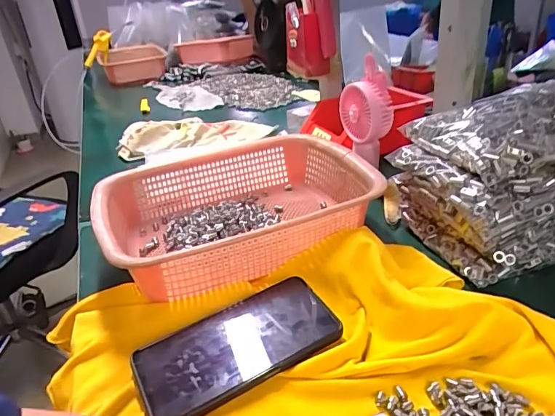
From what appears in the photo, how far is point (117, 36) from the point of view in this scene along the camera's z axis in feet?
5.717

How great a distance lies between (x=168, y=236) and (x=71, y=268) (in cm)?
78.7

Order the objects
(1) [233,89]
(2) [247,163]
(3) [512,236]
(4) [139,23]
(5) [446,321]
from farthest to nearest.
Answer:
(4) [139,23], (1) [233,89], (2) [247,163], (3) [512,236], (5) [446,321]

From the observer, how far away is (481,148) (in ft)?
1.276

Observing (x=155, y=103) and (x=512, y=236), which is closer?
(x=512, y=236)

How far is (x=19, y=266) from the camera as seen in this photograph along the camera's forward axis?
45.63 inches

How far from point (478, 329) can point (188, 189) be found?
1.241 ft

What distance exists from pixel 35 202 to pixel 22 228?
123mm

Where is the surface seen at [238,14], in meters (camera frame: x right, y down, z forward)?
(-0.180, -0.900, 2.028)

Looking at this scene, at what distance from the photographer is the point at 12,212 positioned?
133.7 centimetres

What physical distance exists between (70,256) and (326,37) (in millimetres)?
884

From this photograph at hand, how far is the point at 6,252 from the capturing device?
1069 mm

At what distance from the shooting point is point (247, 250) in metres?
0.407

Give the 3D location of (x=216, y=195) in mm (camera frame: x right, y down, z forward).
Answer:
(-83, -17, 594)

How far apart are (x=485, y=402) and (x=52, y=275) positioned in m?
1.133

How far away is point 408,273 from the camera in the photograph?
44.0 centimetres

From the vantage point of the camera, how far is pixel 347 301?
1.288ft

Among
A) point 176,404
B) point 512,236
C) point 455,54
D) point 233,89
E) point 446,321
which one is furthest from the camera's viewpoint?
point 233,89

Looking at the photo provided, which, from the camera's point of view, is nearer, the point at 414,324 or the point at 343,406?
the point at 343,406

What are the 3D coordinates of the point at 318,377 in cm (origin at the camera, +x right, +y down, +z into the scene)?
(3.1, 13.1, 33.4)

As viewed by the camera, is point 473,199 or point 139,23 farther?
point 139,23

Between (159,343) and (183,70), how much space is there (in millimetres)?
1184

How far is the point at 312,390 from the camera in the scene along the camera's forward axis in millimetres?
331
